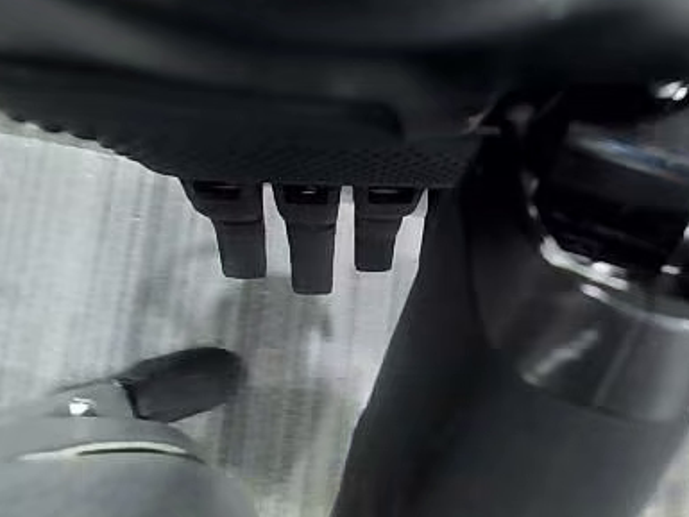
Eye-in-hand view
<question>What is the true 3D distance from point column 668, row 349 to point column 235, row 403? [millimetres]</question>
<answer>595 millimetres</answer>
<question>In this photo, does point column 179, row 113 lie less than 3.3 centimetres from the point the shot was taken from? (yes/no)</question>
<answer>No</answer>
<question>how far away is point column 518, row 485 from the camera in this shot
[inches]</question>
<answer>2.3 inches</answer>
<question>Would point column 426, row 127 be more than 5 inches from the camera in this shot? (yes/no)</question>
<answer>No</answer>
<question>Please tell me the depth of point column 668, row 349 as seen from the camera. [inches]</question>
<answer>2.0 inches</answer>
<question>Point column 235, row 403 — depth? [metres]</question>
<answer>0.606 metres</answer>
